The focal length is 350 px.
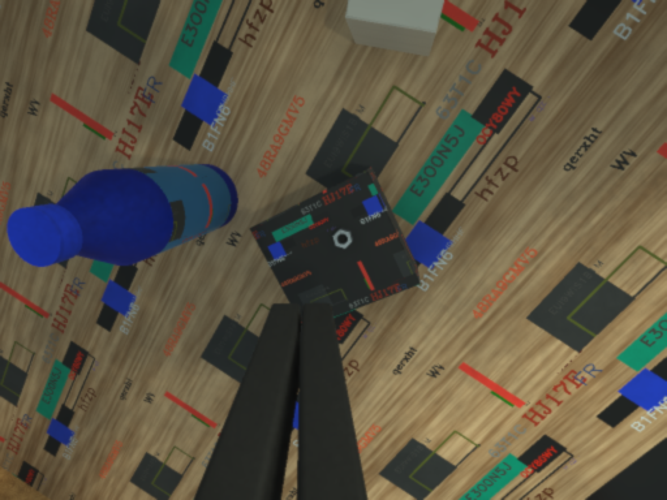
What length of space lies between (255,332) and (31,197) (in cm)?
27.3

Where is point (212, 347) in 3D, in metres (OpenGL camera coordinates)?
(-0.129, -0.104, -0.375)

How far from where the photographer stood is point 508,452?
34.5cm

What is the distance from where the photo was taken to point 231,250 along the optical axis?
13.42 inches

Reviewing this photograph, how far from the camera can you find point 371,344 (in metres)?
0.34

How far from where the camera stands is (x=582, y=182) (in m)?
0.27

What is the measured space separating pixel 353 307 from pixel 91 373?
0.34 meters

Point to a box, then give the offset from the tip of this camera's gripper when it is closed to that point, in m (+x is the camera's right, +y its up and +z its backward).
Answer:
(330, 264), offset (0.008, 0.016, -0.152)

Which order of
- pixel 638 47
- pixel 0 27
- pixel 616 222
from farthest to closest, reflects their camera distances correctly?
pixel 0 27 > pixel 616 222 > pixel 638 47

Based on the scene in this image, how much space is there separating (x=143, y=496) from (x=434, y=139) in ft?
1.82

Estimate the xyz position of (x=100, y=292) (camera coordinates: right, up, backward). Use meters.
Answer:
(-0.253, -0.046, -0.382)

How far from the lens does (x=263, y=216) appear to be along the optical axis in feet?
1.07

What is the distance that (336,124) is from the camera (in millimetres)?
293

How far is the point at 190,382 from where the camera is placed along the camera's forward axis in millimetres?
393

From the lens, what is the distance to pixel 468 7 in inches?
10.03

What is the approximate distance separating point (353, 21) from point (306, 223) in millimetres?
138

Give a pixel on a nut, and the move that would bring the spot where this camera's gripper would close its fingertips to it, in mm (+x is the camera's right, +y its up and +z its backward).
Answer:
(344,232), offset (19, 40, -136)

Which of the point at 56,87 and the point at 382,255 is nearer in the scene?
the point at 382,255

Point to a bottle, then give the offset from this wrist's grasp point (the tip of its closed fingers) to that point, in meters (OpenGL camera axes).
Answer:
(125, 215), offset (-0.109, 0.047, -0.078)

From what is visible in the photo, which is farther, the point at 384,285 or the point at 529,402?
the point at 529,402
